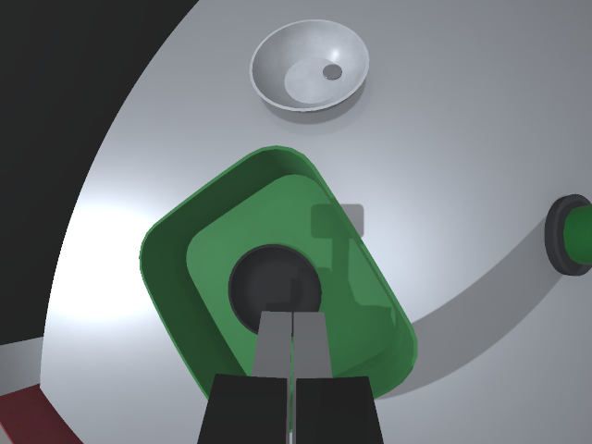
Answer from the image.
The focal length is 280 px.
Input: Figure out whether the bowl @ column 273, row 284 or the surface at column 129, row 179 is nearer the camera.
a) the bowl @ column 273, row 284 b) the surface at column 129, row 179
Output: a
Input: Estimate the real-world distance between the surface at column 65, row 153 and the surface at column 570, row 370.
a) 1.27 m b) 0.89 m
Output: b
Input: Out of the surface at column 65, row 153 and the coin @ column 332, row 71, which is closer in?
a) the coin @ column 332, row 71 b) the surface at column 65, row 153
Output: a
